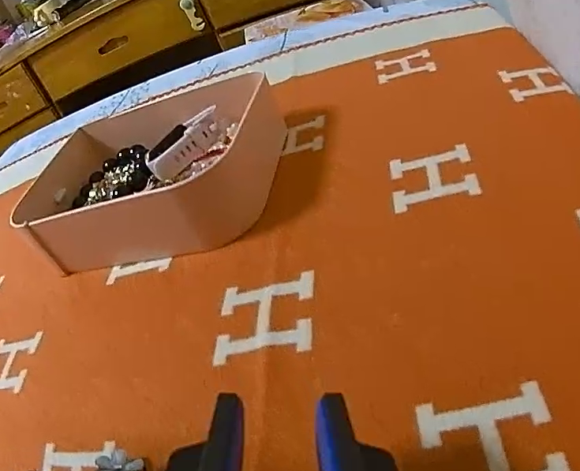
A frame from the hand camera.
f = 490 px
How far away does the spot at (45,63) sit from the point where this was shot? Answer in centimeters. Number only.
112.0
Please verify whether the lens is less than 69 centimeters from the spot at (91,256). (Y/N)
Y
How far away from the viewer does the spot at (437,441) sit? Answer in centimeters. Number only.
14.9
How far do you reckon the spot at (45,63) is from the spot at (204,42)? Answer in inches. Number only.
17.3
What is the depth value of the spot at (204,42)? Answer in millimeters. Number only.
1120
